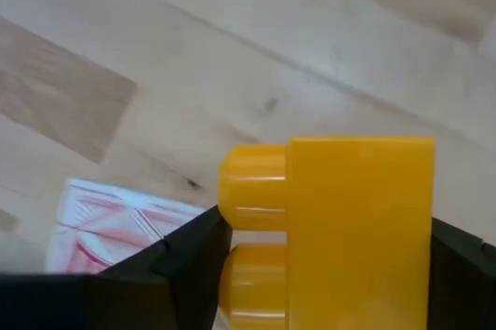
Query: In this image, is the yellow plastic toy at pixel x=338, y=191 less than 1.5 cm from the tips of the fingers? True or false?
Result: False
